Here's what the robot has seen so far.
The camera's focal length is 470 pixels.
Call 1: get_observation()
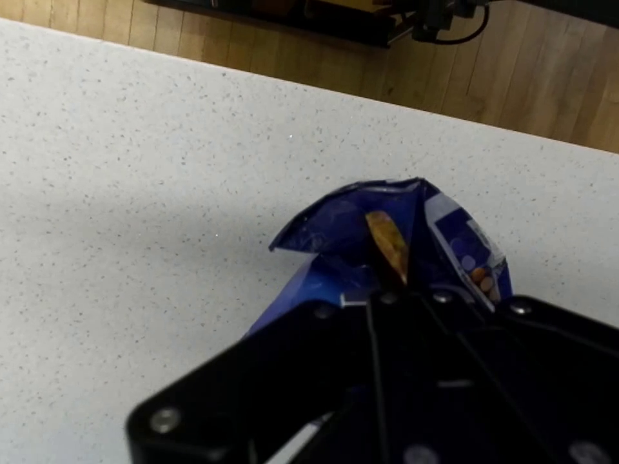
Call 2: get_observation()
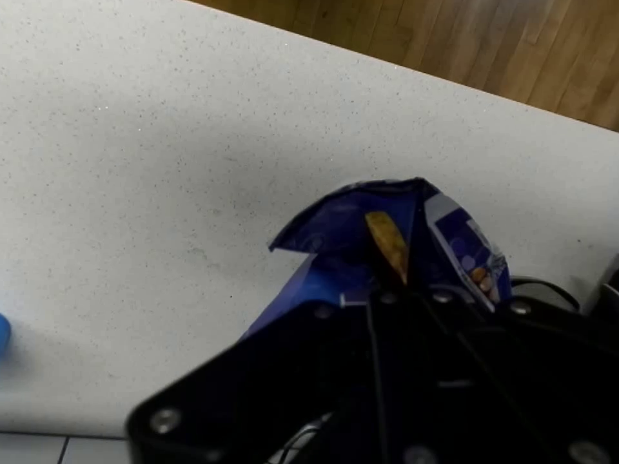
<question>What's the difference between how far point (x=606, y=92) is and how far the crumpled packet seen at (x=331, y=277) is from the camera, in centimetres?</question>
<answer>135.1 centimeters</answer>
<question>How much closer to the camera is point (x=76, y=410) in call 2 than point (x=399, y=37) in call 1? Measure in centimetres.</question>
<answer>46.0 centimeters</answer>
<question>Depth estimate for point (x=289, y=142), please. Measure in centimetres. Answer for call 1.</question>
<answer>37.9 centimeters</answer>
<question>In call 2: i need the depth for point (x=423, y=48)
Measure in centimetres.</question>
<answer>134.1 centimeters</answer>
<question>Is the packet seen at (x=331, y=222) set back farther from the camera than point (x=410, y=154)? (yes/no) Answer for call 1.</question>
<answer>No</answer>
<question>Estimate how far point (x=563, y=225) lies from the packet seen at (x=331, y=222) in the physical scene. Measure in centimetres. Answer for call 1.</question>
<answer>35.9 centimeters</answer>
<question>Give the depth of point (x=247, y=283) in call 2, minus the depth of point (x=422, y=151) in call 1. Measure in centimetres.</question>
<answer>23.8 centimeters</answer>
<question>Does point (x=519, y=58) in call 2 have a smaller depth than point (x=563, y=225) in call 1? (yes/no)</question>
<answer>No</answer>
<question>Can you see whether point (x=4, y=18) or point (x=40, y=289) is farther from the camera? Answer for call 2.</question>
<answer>Point (x=40, y=289)</answer>
